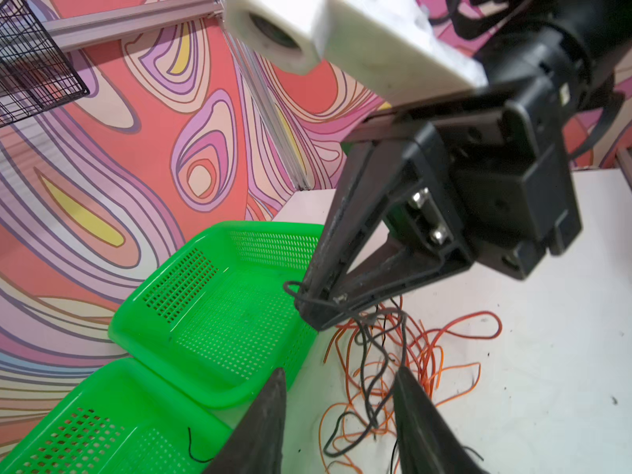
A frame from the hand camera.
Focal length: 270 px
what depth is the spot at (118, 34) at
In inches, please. Depth: 18.1 inches.
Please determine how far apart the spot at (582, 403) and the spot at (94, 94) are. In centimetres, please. The distance is about 76.1 centimetres.
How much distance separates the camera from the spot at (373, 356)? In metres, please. Its depth is about 0.348 metres.
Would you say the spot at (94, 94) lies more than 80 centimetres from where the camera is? No
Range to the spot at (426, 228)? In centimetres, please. Close to 11.4 centimetres.
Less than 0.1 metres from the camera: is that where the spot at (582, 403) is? No
